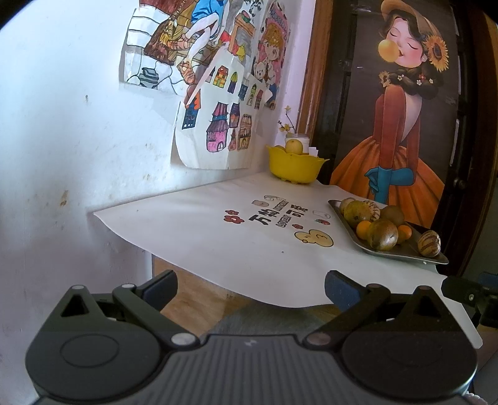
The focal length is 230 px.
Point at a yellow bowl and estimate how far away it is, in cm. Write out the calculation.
Position in the image: (294, 168)
Edge pixels: (269, 161), (318, 173)
Apparent size = sqrt((318 - 269)^2 + (173 - 161)^2) = 50 px
Physical size: about 16.7 cm
Depth = focal length * physical size / apparent size = 230 * 16.7 / 50 = 76.8 cm
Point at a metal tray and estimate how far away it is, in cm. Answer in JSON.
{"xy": [396, 253], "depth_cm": 29.9}
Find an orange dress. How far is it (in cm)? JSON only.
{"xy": [419, 198], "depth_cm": 90.6}
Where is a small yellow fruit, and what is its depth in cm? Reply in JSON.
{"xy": [293, 145], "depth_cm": 66.3}
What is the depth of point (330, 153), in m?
1.022
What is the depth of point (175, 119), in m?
0.354
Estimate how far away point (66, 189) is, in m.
0.210
